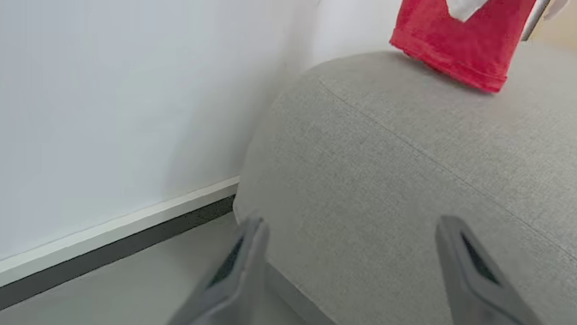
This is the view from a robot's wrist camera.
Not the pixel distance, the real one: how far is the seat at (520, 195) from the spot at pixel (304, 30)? 38.8 cm
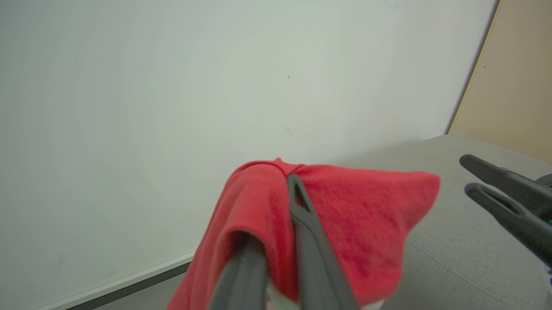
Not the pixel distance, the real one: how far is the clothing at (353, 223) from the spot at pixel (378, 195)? 1.8 cm
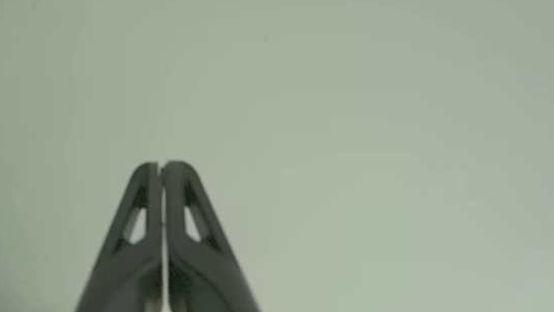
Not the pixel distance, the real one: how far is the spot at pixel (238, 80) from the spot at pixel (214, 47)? 5.1 cm
